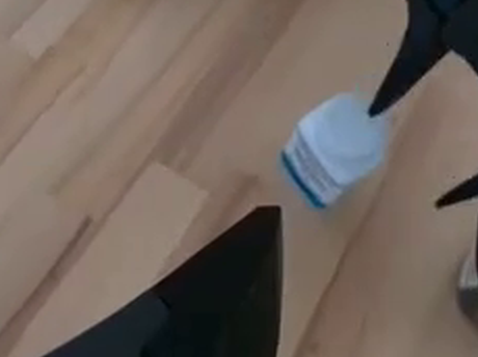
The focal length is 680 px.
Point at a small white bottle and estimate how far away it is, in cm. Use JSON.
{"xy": [333, 152], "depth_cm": 37.4}
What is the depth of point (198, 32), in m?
0.465
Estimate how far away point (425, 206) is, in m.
0.463
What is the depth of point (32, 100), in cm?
41.3
